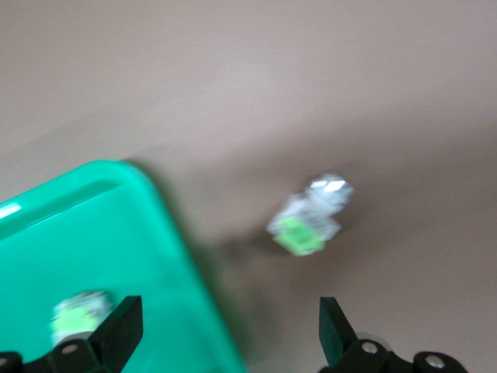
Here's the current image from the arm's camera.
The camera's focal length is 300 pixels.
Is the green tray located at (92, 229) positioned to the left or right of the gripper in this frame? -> Left
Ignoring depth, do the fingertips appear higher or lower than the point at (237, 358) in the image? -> Higher
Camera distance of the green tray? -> Roughly 0.262 meters
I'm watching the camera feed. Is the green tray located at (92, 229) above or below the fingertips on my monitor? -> Above
